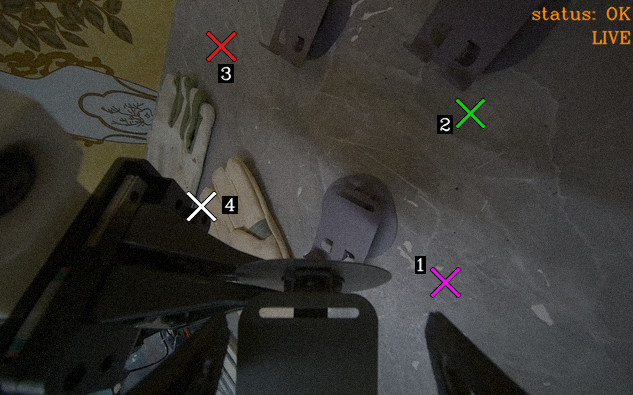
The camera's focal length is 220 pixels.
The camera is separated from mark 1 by 7.8 inches.
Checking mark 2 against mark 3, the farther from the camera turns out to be mark 3.
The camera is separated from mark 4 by 13.8 inches.
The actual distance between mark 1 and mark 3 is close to 15.9 inches.
